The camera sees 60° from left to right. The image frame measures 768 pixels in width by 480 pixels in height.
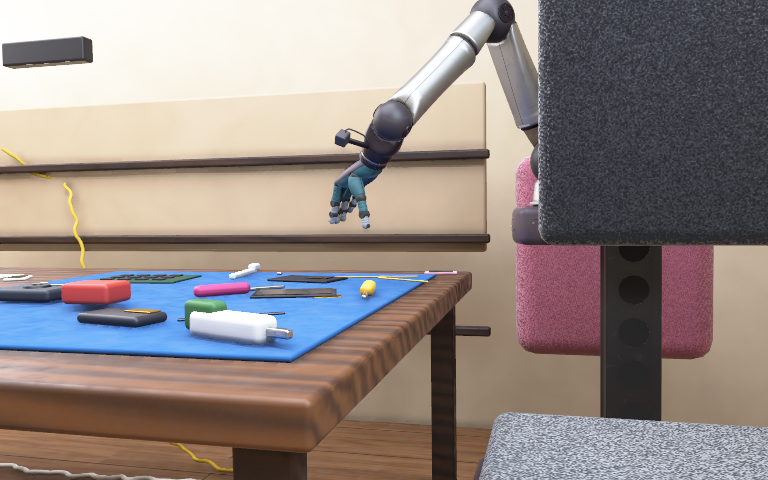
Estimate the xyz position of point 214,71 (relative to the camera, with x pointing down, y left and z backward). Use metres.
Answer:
(-0.738, 0.743, -2.932)

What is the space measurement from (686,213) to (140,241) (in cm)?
190.7

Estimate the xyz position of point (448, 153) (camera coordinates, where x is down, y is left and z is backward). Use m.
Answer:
(-0.277, -0.207, -2.144)

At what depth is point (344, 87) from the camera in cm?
279.4

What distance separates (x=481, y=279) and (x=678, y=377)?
823 millimetres

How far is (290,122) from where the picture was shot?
7.551 feet

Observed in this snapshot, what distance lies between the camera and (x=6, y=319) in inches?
40.16

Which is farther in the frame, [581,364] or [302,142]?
[581,364]

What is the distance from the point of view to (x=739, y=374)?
2.48m

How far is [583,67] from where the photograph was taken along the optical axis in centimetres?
114.8

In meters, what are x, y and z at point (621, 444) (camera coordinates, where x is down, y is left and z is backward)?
(0.325, -0.378, -1.064)

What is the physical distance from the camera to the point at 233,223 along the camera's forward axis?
2.37 metres

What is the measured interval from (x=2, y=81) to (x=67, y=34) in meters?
0.42

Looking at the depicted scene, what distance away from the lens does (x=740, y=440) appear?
1.08m

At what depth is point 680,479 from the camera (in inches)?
36.38

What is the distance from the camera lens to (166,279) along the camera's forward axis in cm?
156.5

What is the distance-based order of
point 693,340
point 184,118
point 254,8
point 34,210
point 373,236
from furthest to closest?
point 254,8 > point 34,210 > point 184,118 > point 373,236 > point 693,340

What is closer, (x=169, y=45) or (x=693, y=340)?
(x=693, y=340)

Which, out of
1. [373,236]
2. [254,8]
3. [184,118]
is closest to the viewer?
[373,236]

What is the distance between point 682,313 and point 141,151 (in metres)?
1.89

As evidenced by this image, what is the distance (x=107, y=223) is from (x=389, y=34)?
133.3 centimetres

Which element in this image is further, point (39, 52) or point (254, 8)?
point (254, 8)

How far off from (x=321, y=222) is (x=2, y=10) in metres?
2.10
